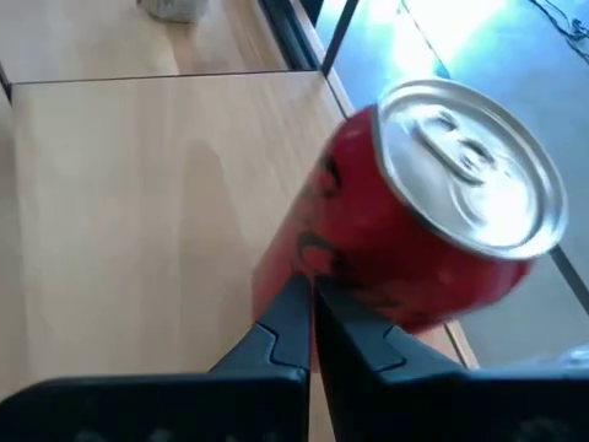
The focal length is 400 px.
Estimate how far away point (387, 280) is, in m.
0.10
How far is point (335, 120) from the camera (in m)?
0.27
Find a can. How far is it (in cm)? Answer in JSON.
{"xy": [426, 216], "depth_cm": 8.5}
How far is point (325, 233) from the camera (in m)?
0.11
